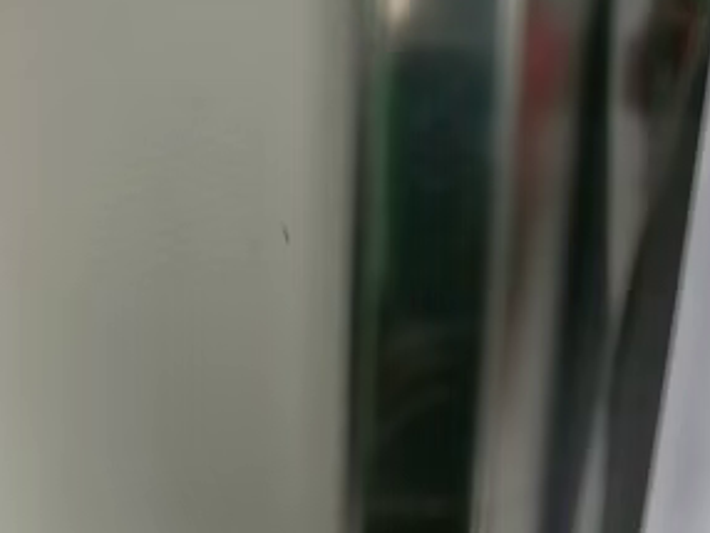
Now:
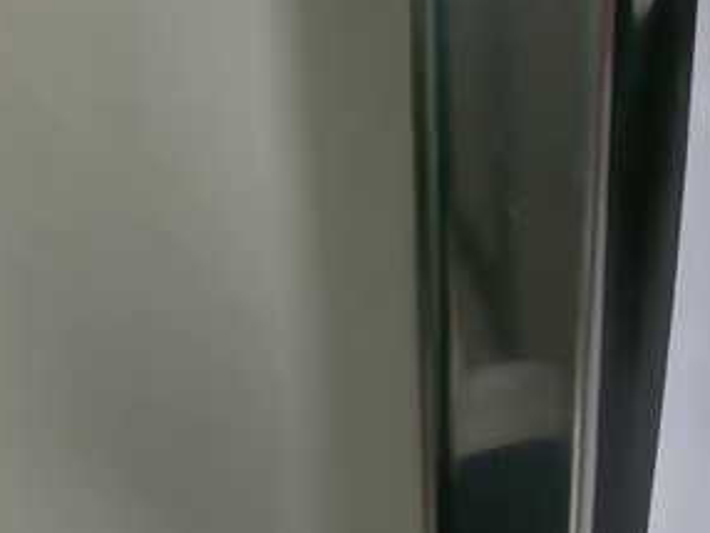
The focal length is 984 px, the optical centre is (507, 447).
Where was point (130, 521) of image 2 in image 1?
out of view
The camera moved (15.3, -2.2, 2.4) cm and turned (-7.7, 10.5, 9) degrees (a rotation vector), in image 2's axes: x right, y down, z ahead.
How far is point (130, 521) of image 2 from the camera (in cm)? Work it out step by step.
In image 1: out of view, so can't triangulate
Depth ≈ 10.1 cm
